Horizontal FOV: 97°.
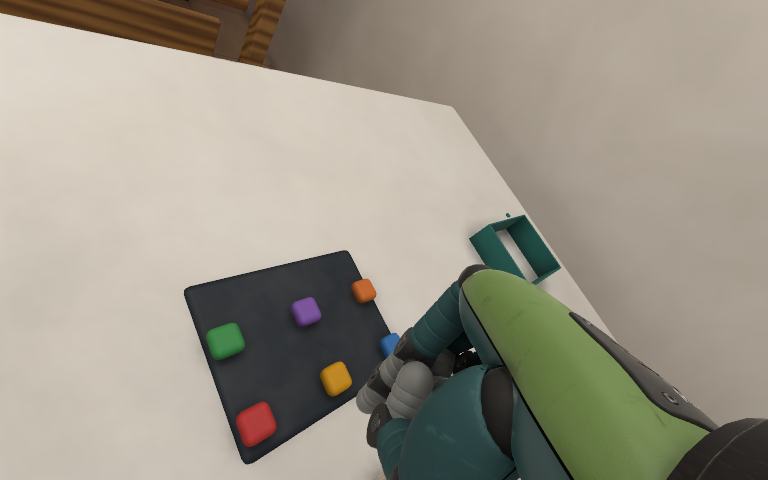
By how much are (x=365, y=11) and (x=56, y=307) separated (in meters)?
1.488

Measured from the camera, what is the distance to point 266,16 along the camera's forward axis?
4.025 ft

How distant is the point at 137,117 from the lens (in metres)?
0.410

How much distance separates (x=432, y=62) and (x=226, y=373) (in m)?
1.207

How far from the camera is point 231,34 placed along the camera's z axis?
1850mm

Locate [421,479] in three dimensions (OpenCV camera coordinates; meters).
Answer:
(0.010, 0.067, 0.095)

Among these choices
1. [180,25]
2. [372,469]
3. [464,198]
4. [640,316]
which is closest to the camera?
[372,469]

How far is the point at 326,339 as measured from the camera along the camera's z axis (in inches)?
15.50

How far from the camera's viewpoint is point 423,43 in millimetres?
1219

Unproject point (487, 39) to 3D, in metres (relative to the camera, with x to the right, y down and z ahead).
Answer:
(0.322, -0.623, 1.060)

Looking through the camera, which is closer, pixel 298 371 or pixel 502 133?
pixel 298 371

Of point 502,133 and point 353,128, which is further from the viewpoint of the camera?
point 502,133

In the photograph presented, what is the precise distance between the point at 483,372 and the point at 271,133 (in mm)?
517

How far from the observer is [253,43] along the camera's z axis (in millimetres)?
1294

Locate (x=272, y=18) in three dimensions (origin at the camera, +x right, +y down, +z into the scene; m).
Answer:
(-0.407, -0.808, 1.244)

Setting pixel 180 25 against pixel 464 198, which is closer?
pixel 464 198

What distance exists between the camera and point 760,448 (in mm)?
49

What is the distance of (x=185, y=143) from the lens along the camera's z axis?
0.429 meters

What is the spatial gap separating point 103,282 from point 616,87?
3.563 feet

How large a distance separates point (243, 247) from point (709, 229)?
987 millimetres

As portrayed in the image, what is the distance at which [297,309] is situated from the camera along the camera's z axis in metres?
0.377

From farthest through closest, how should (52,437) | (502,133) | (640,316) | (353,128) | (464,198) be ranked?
(502,133) > (640,316) > (464,198) > (353,128) > (52,437)

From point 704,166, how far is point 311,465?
3.233 feet
